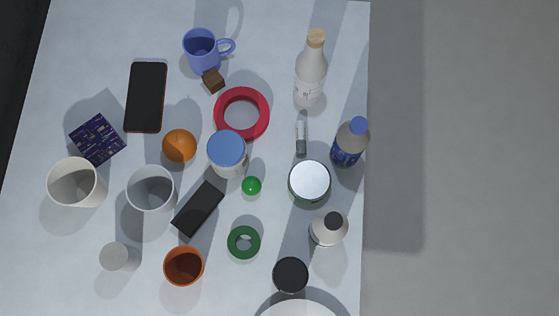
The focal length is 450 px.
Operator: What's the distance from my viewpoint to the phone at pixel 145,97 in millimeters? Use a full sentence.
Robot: Looking through the camera, the phone at pixel 145,97 is about 940 millimetres away.
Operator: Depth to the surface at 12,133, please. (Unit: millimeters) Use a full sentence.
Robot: The z-distance from the camera to the surface at 12,133 is 957 millimetres.
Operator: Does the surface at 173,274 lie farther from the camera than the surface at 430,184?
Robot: no
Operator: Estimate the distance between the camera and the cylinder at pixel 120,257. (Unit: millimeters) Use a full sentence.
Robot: The cylinder at pixel 120,257 lies at roughly 775 millimetres from the camera.
